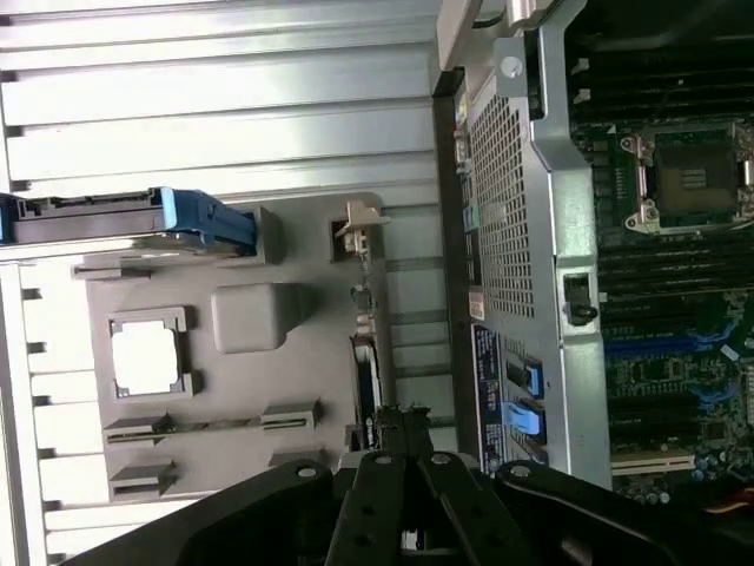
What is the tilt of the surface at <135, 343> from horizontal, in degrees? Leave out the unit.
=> 3
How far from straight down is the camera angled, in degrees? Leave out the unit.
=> 1
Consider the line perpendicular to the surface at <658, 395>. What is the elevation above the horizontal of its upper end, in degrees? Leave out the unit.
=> 89
